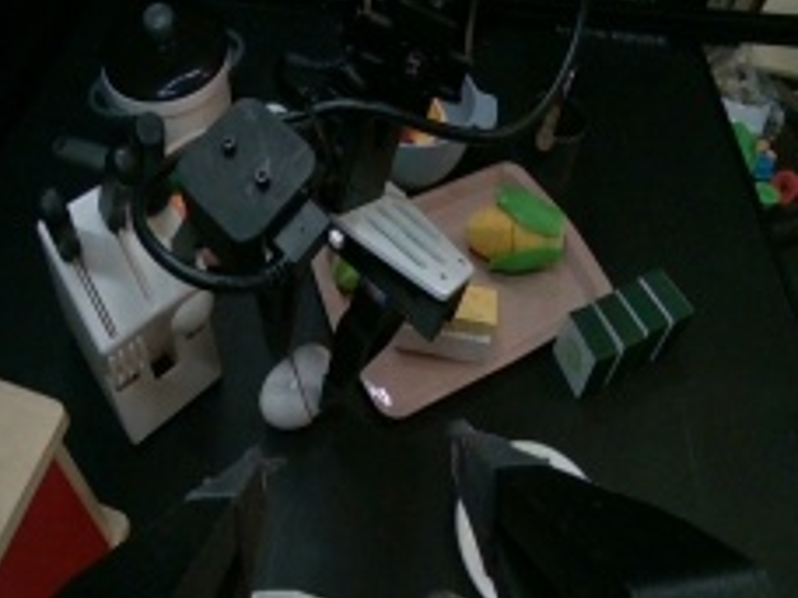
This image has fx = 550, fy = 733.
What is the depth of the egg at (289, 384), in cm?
36.3
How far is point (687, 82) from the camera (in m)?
0.624
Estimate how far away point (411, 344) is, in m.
0.424
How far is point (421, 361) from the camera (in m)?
0.425
